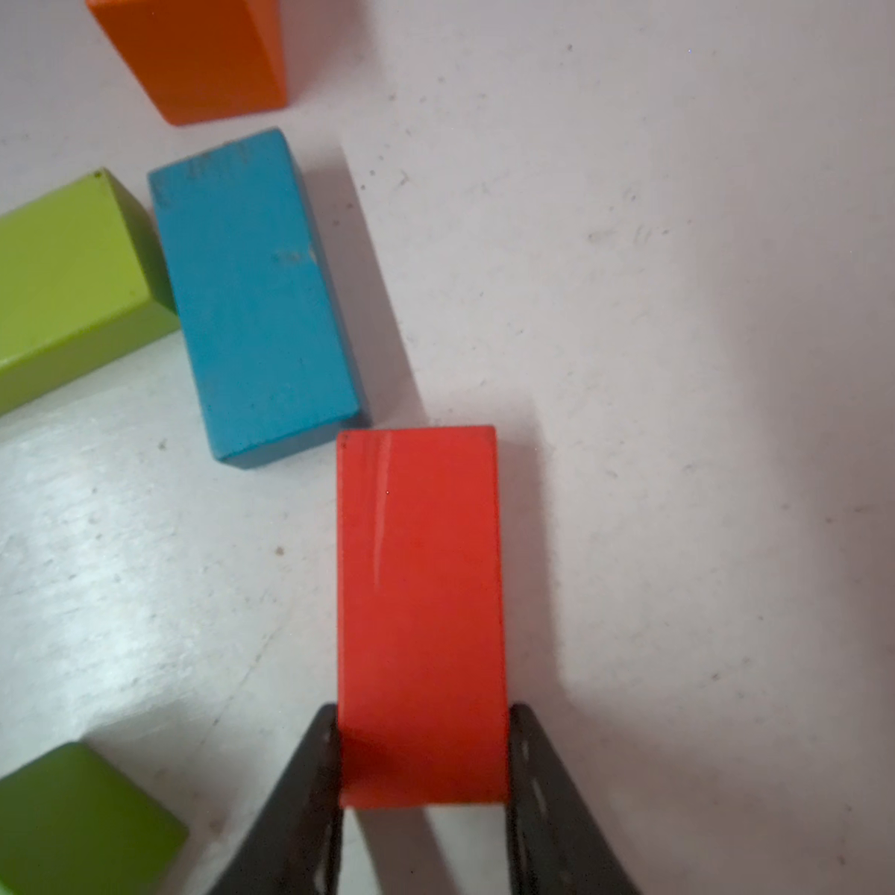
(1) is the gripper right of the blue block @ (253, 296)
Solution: Yep.
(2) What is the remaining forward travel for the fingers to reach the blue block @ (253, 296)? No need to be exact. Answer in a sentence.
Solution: In the gripper's forward direction, the gap from the tips to the blue block @ (253, 296) measures 4 centimeters.
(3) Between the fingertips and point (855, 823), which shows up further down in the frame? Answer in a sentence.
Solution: In the frame, point (855, 823) appears further down.
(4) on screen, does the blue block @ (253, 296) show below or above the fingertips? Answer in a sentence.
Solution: The blue block @ (253, 296) appears above the fingertips in the frame.
